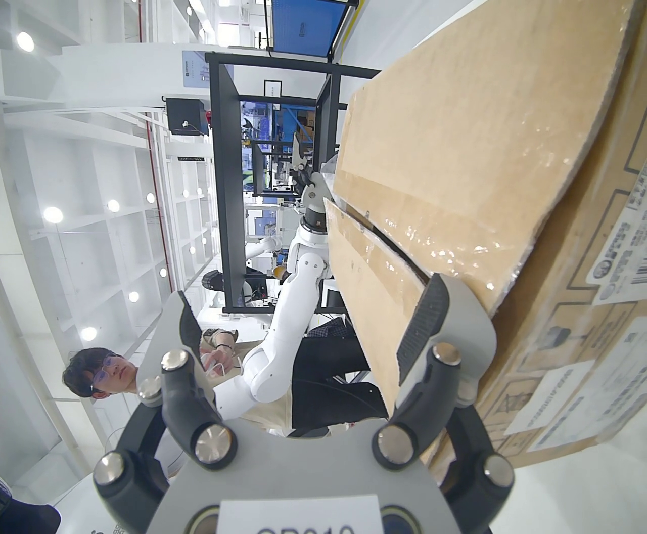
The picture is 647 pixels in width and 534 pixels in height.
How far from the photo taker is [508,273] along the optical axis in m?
0.08

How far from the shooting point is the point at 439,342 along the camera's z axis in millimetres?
77

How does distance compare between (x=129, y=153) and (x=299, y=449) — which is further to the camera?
(x=129, y=153)

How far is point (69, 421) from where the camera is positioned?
127.57 inches

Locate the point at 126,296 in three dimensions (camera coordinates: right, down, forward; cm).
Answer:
(-337.4, 51.9, 437.9)

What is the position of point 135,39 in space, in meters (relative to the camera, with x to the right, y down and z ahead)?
(-2.732, -3.549, 3.404)

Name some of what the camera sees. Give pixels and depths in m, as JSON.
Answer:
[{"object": "box", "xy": [455, 152], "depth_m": 0.105}]

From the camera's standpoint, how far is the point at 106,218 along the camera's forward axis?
393.6cm

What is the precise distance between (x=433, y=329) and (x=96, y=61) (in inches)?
183.72

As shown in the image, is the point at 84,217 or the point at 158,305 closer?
the point at 84,217

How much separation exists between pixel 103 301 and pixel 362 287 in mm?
5112

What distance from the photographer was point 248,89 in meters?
2.94

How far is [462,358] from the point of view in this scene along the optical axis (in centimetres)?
7.5

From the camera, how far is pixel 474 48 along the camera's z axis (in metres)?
0.10

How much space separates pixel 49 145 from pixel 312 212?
4557mm

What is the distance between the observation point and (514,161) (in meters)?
0.08

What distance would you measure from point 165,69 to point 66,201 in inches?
90.21

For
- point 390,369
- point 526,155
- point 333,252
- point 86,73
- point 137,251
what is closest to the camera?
point 526,155
